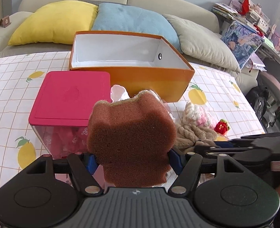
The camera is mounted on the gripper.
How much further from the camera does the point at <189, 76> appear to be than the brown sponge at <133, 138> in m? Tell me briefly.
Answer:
About 0.243 m.
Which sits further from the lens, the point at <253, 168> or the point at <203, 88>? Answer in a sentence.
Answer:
The point at <203, 88> is more distant.
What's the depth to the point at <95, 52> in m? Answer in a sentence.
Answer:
The depth is 0.427 m.
